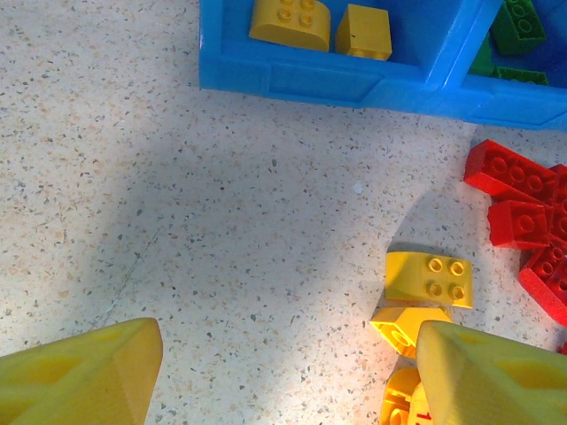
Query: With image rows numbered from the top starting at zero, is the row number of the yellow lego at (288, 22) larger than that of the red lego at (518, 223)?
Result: no
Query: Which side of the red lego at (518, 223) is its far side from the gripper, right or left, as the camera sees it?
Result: right
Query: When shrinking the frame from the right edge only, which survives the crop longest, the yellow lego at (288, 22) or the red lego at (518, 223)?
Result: the yellow lego
